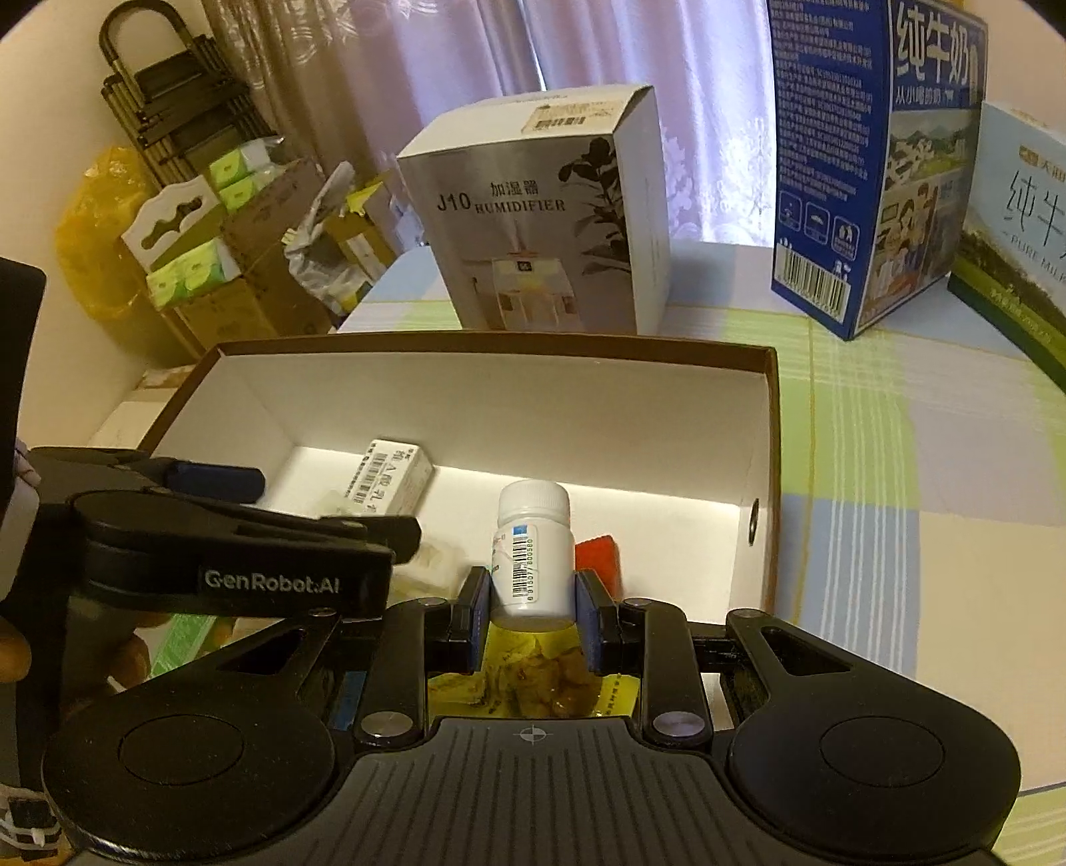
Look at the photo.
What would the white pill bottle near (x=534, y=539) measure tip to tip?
About 0.046 m, I think.
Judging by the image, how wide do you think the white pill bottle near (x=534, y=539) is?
Maybe 0.024 m.
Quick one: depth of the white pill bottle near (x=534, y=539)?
Somewhere near 0.141 m.
